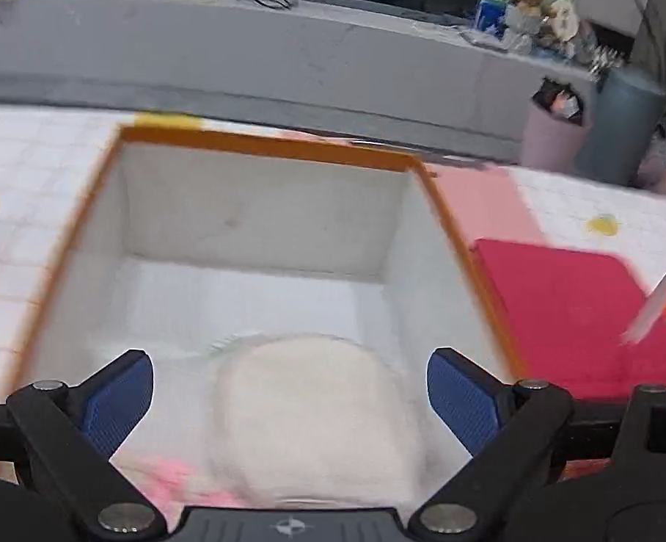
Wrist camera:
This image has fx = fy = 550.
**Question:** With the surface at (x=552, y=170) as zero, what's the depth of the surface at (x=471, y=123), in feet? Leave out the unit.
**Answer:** 0.8

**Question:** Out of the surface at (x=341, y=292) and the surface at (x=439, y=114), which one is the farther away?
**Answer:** surface at (x=439, y=114)

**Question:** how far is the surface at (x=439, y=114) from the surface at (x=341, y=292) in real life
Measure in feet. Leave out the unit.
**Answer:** 5.1

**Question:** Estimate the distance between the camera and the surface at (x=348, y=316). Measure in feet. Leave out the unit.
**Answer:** 1.4

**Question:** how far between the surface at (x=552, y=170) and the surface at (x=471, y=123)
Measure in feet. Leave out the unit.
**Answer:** 1.3

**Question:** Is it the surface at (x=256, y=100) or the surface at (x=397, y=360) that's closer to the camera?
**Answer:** surface at (x=397, y=360)

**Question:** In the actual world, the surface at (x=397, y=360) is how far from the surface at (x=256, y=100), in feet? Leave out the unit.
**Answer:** 5.0

